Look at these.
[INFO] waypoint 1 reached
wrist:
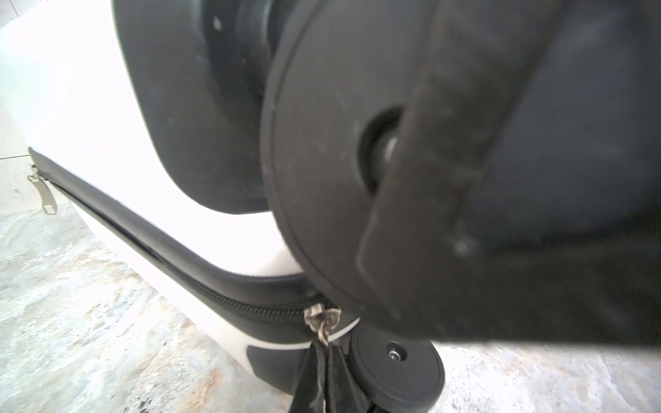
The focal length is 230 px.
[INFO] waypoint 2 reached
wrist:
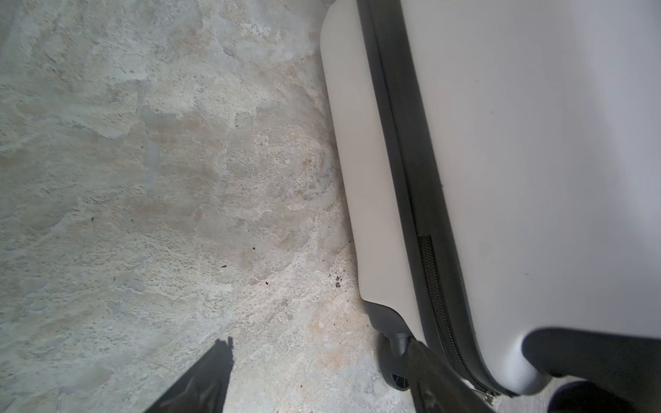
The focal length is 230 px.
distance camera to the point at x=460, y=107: 136 mm.
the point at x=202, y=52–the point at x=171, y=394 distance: 248 mm.
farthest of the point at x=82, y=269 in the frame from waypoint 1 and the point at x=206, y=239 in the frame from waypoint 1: The point at x=82, y=269 in the frame from waypoint 1.
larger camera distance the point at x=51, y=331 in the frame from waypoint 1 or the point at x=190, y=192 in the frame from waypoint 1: The point at x=51, y=331 in the frame from waypoint 1.
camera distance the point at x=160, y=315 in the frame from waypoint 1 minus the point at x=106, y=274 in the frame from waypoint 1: -45 mm.
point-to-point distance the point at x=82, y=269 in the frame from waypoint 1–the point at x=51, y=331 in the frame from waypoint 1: 81 mm.
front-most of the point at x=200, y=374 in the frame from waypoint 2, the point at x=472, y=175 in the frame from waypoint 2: The point at x=200, y=374 in the frame from waypoint 2.
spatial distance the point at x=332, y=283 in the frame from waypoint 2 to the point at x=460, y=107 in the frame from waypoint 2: 174 mm.
